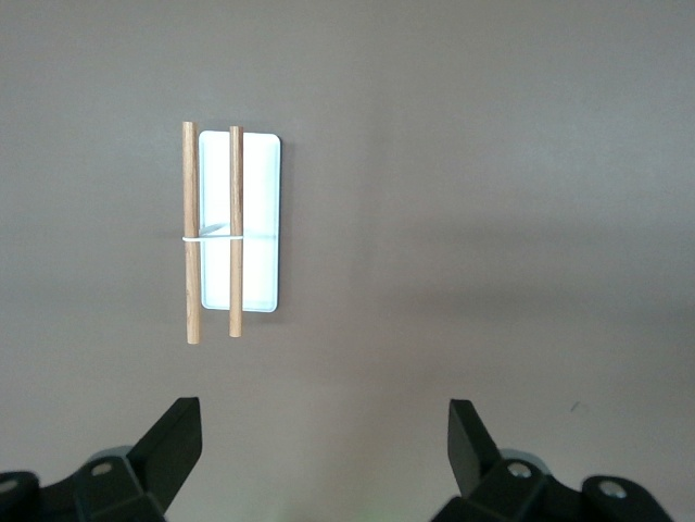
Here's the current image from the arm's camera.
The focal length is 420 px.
Where along the depth axis is the surface at x=118, y=151, counting from the camera?
a. 8 cm
b. 56 cm
c. 15 cm
d. 29 cm
b
How far does the camera sit from the surface at x=406, y=186?
a. 254 cm
b. 120 cm
c. 539 cm
d. 56 cm
d
Estimate how far from the lens the surface at x=68, y=373 is.
a. 30 cm
b. 63 cm
c. 133 cm
b
How far off is the surface at x=490, y=85 from whoever took this picture?
a. 54 cm
b. 14 cm
c. 27 cm
a
From this vantage point, how far off is the surface at x=216, y=125?
a. 16 cm
b. 30 cm
c. 101 cm
d. 55 cm
d
Quick one: depth of the surface at x=251, y=378?
a. 42 cm
b. 62 cm
b
In the actual world, the surface at x=68, y=373 is how far from the surface at x=406, y=186?
a. 102 cm
b. 32 cm
c. 183 cm
d. 57 cm
d
Depth reading at the surface at x=513, y=240?
a. 58 cm
b. 115 cm
a
